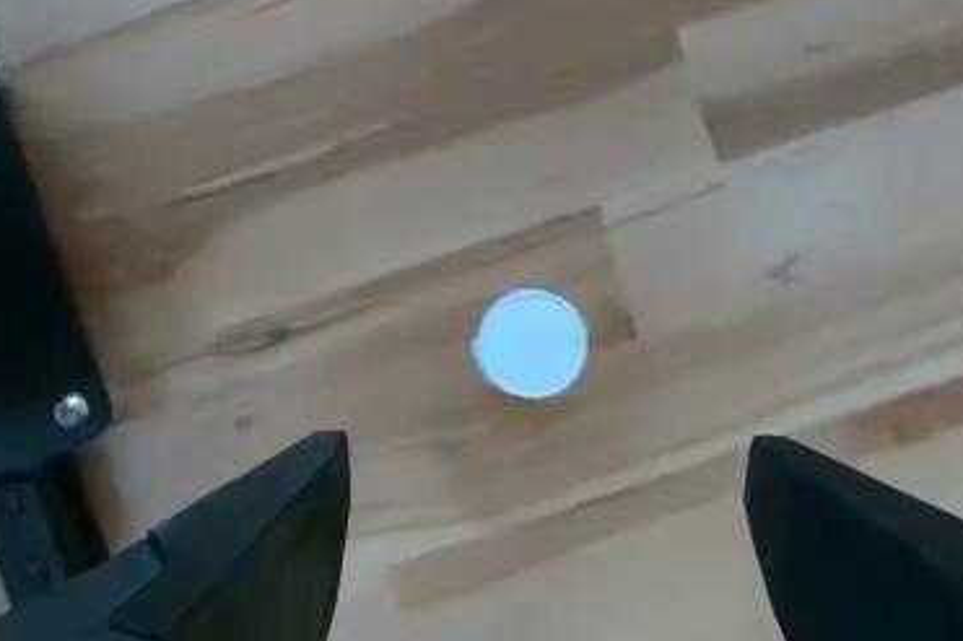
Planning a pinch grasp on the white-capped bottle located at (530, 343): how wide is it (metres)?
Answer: Around 0.029 metres
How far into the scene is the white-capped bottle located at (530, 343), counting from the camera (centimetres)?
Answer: Around 20.2 centimetres
